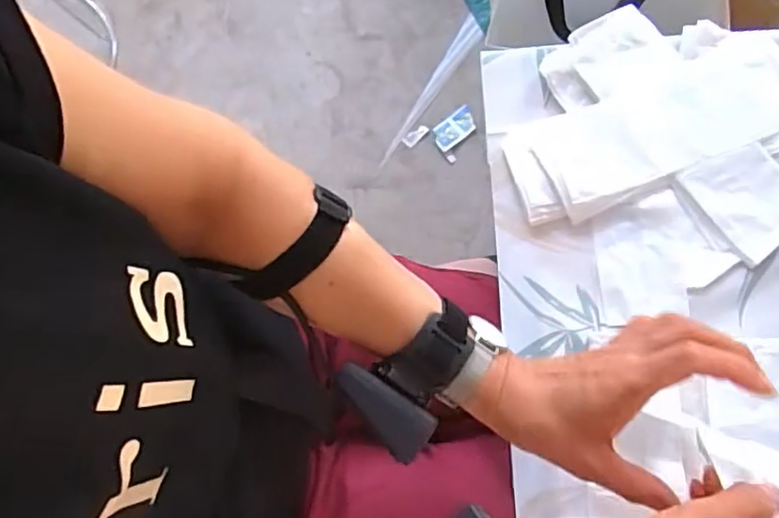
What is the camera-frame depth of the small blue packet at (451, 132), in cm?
114.7
